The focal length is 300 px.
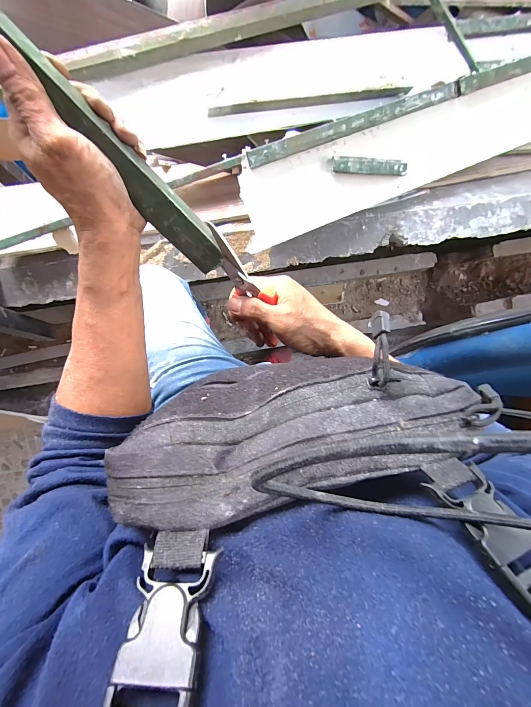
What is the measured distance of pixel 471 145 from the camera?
0.86m

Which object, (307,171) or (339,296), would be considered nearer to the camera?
(307,171)

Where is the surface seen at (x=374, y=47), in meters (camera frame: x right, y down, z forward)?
(0.280, -0.785, 0.782)

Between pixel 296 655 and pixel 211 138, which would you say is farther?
pixel 211 138

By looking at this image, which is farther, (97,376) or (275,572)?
(97,376)

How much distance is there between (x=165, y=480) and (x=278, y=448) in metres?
0.06

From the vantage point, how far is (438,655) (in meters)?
0.13

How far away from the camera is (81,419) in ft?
0.89

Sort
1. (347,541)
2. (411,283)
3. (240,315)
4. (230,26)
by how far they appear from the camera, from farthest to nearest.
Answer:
(411,283), (230,26), (240,315), (347,541)

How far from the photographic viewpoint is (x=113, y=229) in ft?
0.80

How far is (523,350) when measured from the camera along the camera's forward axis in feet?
1.41

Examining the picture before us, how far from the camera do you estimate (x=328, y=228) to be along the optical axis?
84.9cm

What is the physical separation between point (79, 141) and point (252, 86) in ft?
2.30

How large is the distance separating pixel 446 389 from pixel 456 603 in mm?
115

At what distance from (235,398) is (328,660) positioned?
133 millimetres

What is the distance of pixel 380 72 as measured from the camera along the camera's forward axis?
76.7cm

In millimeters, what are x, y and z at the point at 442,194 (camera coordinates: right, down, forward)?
(535, -478, 919)

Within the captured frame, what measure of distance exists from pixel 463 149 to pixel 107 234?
1031mm

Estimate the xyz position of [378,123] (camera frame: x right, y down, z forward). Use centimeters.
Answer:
(27.7, -56.6, 74.9)

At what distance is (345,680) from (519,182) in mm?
1347

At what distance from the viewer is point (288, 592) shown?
0.499ft

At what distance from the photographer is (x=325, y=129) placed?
2.336 ft

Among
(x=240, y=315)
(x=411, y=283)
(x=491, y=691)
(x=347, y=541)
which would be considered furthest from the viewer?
(x=411, y=283)
